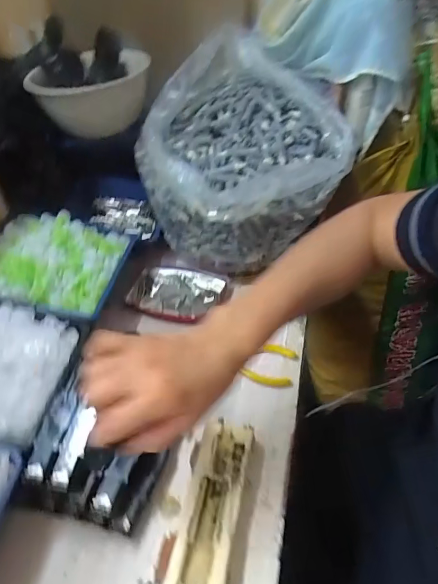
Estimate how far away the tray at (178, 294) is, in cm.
54.3
